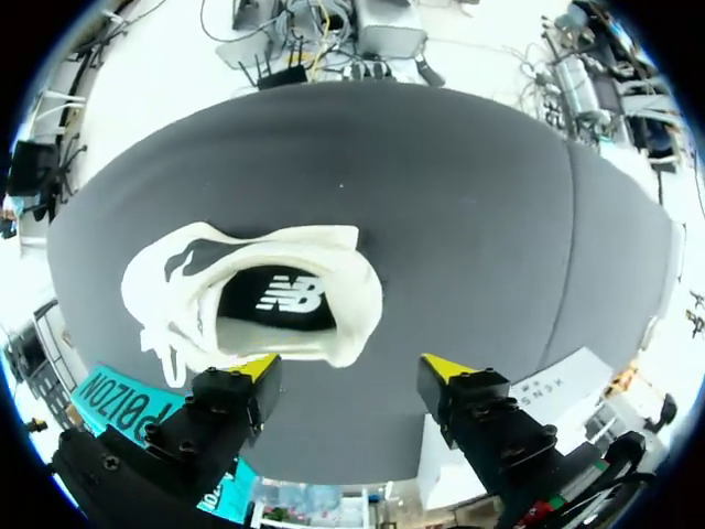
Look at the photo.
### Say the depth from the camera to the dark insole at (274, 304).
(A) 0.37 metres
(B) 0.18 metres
(B) 0.18 metres

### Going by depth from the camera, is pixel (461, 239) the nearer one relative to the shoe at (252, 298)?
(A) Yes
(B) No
(B) No

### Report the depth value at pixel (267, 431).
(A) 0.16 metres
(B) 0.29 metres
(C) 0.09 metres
(B) 0.29 metres

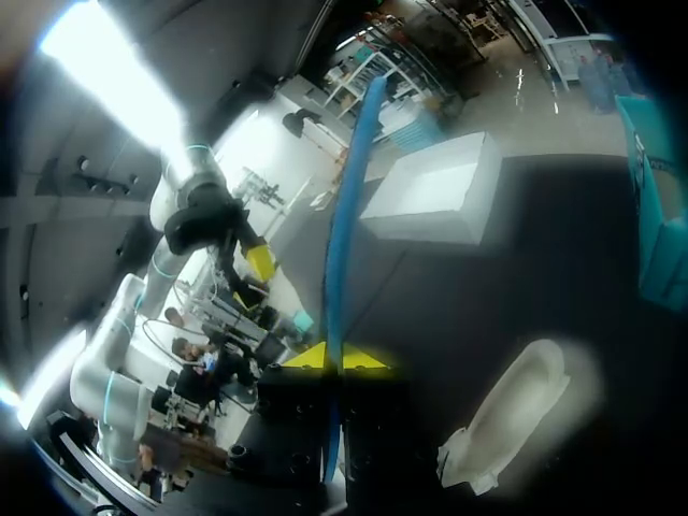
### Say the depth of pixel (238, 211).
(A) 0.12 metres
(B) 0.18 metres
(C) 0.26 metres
(C) 0.26 metres

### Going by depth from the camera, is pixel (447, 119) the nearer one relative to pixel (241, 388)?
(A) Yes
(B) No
(B) No

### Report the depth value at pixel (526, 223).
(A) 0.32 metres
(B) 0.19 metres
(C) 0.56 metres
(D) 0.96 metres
(A) 0.32 metres

